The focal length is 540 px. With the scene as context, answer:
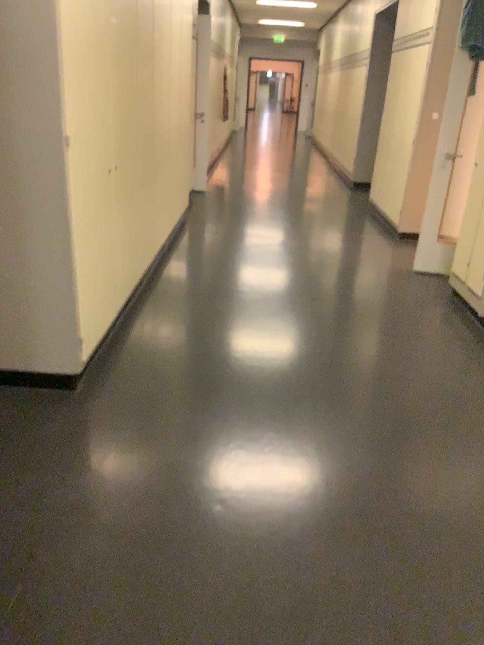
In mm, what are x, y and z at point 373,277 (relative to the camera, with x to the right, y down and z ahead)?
(1083, -314, 4445)

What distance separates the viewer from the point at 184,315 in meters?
3.50

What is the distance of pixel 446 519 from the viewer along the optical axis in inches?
77.0

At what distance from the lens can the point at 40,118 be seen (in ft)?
6.90

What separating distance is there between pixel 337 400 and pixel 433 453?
515mm

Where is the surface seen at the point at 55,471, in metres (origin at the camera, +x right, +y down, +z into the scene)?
(-0.70, 0.59, 2.06)

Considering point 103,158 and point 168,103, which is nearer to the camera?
point 103,158

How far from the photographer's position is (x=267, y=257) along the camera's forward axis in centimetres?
476

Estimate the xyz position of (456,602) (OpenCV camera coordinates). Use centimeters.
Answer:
(65, 86, 163)

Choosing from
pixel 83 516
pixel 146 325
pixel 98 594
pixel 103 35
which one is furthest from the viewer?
pixel 146 325

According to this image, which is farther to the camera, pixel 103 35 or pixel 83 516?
pixel 103 35

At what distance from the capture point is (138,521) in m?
1.84

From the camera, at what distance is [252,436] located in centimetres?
233

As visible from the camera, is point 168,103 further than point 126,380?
Yes

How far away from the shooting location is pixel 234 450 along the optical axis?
2230 mm

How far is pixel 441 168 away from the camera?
171 inches

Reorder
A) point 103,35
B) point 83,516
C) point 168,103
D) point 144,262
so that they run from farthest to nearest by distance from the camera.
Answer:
point 168,103 > point 144,262 > point 103,35 > point 83,516

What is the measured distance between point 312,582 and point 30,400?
1.53 metres

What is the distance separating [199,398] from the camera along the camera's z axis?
259 centimetres

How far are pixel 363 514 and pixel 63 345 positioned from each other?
149 centimetres

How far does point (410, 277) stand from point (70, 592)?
3708mm

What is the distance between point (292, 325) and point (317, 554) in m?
1.83

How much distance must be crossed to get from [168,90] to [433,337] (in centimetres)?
282
